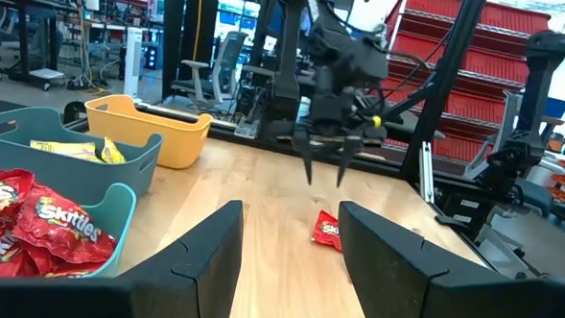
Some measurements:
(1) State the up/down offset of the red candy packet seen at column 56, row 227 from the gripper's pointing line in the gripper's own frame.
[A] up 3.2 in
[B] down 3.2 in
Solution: B
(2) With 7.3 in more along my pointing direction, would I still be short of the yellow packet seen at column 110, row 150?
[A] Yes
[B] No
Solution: A
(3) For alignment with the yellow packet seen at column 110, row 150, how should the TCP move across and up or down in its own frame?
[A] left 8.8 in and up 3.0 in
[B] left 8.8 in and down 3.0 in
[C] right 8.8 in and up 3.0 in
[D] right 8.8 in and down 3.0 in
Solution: B
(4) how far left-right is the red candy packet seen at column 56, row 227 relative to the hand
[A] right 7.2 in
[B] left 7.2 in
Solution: B
